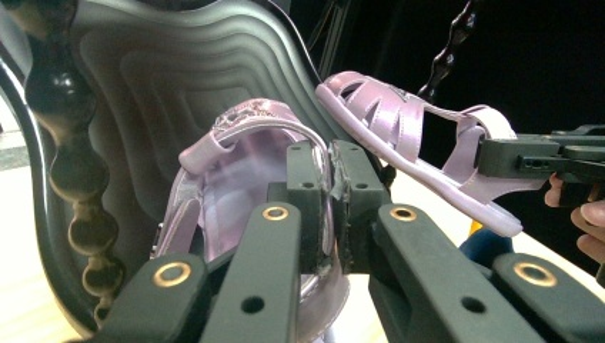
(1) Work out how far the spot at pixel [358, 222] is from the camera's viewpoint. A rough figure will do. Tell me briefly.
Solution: Measured from the camera, the spot at pixel [358, 222] is 9 cm away.
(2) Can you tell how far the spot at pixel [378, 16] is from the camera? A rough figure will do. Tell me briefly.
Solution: The depth of the spot at pixel [378, 16] is 134 cm.
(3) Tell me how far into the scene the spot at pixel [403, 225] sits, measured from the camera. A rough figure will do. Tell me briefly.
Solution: The range from the camera to the spot at pixel [403, 225] is 7 cm.
